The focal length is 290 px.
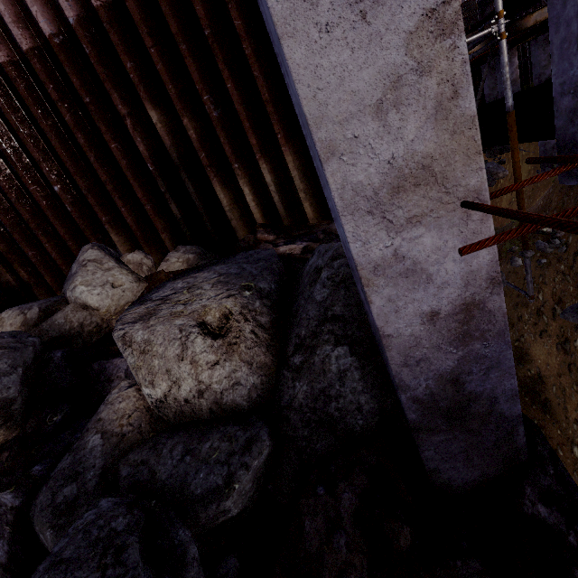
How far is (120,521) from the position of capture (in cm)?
166

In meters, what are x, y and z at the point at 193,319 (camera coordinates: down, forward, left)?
(0.27, 2.59, 0.85)

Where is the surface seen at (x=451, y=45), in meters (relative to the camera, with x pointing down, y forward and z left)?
(-0.86, 1.02, -0.57)

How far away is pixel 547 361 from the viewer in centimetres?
261

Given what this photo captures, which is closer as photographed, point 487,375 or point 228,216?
point 487,375

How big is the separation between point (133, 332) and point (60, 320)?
2.31 metres

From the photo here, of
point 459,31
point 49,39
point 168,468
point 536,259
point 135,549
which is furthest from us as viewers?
point 49,39

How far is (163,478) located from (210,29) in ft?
20.5

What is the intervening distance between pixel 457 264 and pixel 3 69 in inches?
312

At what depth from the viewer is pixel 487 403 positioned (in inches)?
63.8

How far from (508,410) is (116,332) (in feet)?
9.54

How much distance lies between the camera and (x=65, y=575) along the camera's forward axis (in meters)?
1.40

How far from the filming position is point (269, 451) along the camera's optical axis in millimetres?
2166

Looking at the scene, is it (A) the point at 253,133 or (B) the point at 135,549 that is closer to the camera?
(B) the point at 135,549

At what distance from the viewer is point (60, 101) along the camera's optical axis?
17.1 ft

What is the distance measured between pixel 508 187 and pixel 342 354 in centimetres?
158

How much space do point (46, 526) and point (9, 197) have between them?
6568 millimetres

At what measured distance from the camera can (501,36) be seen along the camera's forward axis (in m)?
3.56

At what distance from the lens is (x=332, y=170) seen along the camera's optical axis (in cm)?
119

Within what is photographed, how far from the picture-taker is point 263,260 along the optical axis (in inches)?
156

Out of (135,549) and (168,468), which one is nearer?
(135,549)

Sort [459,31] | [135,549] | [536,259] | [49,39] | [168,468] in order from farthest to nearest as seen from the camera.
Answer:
[49,39] → [536,259] → [168,468] → [135,549] → [459,31]

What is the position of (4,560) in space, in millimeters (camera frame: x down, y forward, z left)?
(2078, 2213, 2182)
